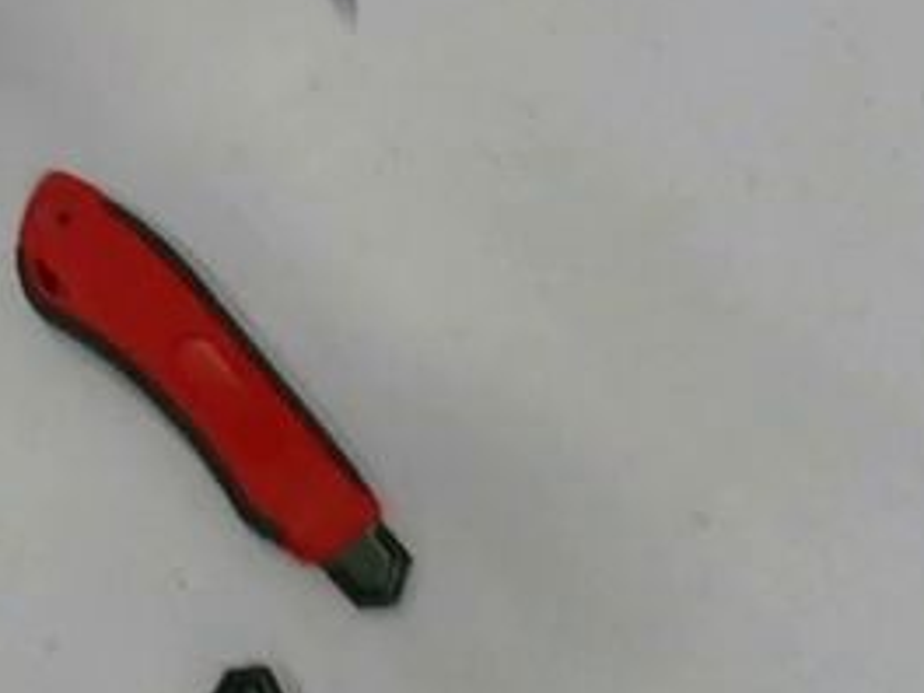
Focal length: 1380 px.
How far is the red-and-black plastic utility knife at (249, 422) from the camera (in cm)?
39.9
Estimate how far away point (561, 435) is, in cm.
36.7
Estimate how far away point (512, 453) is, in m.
0.37
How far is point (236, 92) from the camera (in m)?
0.42
